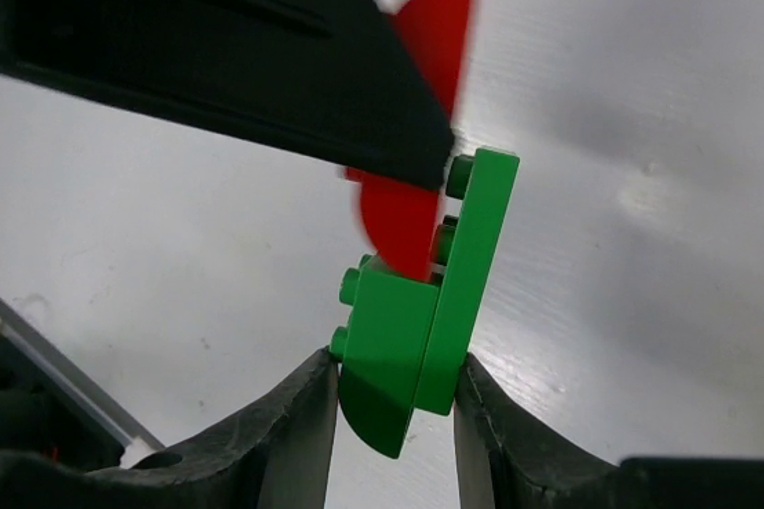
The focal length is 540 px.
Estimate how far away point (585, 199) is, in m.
0.245
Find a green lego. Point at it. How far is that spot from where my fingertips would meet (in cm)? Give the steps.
Where the fingertips would meet: at (395, 364), depth ≈ 14.9 cm
Green lego: at (481, 181), depth ≈ 10.9 cm
Ahead = object depth − fingertip depth = 10.9 − 14.9 = -4.0 cm
Right of the fingertips ≈ 1.9 cm
Down from the fingertips ≈ -4.2 cm
Total distance = √(ahead² + right² + down²) = √((-4.0)² + 1.9² + (-4.2)²) = 6.1 cm
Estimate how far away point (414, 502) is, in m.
0.282
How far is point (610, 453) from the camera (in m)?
0.237
